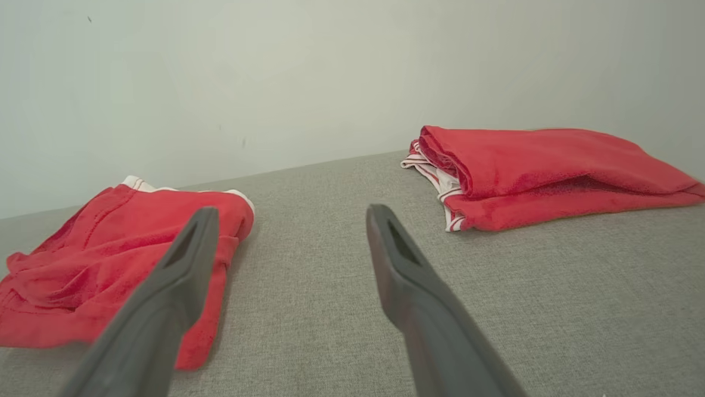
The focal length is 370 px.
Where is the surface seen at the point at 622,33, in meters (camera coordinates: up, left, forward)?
(0.260, -0.424, 0.633)

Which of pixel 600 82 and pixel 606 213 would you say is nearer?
pixel 606 213

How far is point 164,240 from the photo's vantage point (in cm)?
25.6

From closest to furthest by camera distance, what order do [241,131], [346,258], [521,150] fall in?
[346,258] < [521,150] < [241,131]

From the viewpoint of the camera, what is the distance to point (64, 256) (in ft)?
0.807

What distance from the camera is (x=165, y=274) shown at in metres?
0.079

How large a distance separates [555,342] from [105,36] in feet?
2.264

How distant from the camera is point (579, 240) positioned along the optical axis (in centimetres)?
29.5

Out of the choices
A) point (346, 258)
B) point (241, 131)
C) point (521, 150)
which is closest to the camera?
point (346, 258)

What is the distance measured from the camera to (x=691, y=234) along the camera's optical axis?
296 millimetres

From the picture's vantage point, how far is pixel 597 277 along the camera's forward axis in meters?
0.263

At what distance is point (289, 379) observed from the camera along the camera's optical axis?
210 millimetres

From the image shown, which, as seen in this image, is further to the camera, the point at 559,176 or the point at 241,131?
the point at 241,131

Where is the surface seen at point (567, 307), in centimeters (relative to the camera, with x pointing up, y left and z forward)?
(-6.8, -13.3, 24.4)

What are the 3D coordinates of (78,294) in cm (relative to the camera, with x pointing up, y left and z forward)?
(-6.2, 17.7, 21.6)

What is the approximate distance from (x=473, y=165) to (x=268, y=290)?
20.2 cm

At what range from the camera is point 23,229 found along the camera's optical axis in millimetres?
400

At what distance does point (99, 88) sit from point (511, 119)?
70.2 cm

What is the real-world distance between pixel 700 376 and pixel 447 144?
0.251 meters

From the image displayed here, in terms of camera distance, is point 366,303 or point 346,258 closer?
point 366,303

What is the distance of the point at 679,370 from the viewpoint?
206 mm

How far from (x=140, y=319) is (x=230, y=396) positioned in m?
0.167

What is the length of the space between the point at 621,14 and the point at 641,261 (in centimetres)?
52.4
